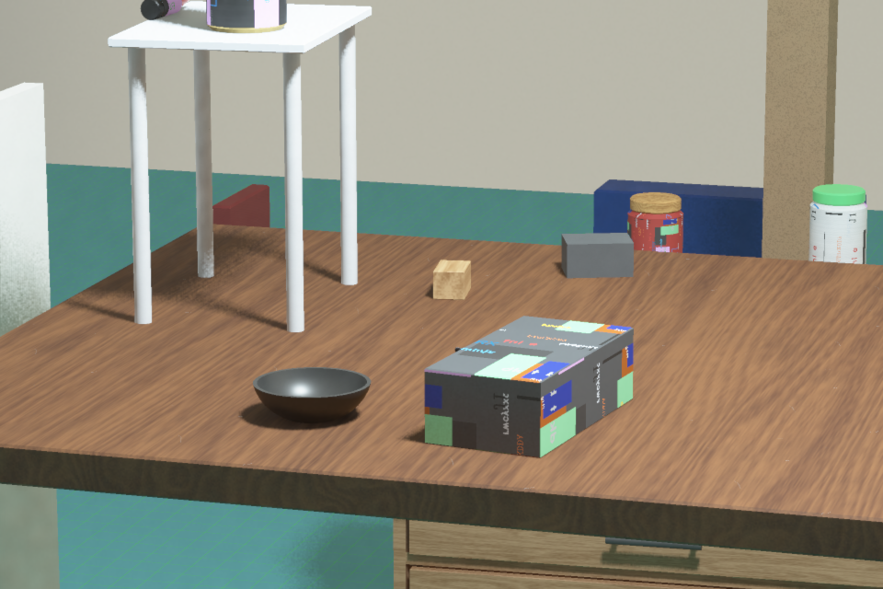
is the block at x=452, y=280 over 0.2 feet wide
Answer: No.
Now determine: the box at x=528, y=386 or the block at x=452, y=280, which is farther from the camera? Tell me briefly.
Answer: The block.
i need the depth for the bowl
Answer in feet. Answer in a sentence.
Answer: The depth is 7.6 feet.
